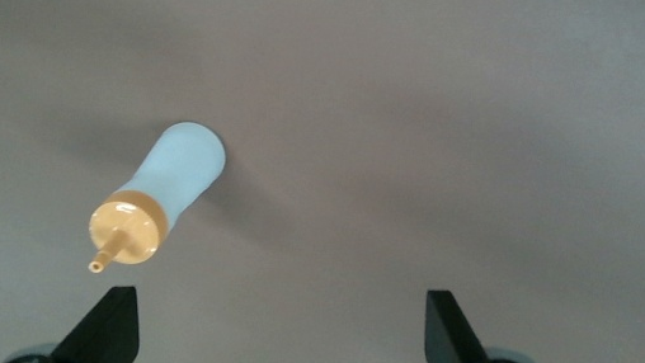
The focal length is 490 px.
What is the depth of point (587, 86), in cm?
45.3
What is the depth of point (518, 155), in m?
0.48
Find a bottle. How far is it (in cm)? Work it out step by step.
Position in the image: (130, 226)
Edges: (129, 181), (176, 222)
Apparent size = √((176 − 129)² + (222 − 181)²) = 62 px
True size ≈ 4.9 cm
Distance = focal length × true size ÷ apparent size = 490 × 4.9 ÷ 62 = 38.7 cm
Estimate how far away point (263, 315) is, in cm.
56.9
